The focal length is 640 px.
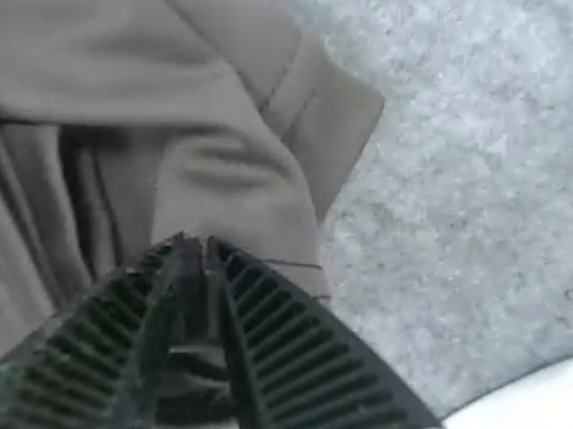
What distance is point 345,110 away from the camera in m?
0.148

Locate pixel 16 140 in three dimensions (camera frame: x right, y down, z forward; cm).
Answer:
(-6.0, -1.6, 13.8)

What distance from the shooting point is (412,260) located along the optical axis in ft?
0.561

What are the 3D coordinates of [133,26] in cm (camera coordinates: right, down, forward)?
(-3.2, -4.0, 13.1)

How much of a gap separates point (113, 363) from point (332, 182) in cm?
7.7

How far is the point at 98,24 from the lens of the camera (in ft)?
0.428

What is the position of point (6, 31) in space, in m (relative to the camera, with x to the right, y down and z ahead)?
(-0.059, -0.038, 0.129)

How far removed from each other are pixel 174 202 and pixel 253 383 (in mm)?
62

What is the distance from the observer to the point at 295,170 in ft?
0.474

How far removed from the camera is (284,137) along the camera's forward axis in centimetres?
14.6

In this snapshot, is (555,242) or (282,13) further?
(555,242)

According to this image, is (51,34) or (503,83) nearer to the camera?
(51,34)

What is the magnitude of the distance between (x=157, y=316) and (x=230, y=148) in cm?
4.6

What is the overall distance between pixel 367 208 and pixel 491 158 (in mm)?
32

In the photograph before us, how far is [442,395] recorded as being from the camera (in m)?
0.190

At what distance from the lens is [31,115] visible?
0.441 feet

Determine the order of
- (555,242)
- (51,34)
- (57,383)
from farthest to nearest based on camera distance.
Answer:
(555,242), (51,34), (57,383)

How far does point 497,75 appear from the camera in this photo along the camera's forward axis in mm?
153

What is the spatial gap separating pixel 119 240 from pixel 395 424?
3.47 inches

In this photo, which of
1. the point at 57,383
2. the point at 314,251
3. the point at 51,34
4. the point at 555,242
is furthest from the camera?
the point at 555,242

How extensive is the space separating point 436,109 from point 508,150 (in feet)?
0.071

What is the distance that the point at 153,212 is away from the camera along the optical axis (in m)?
0.151

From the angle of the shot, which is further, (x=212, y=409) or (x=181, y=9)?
(x=212, y=409)
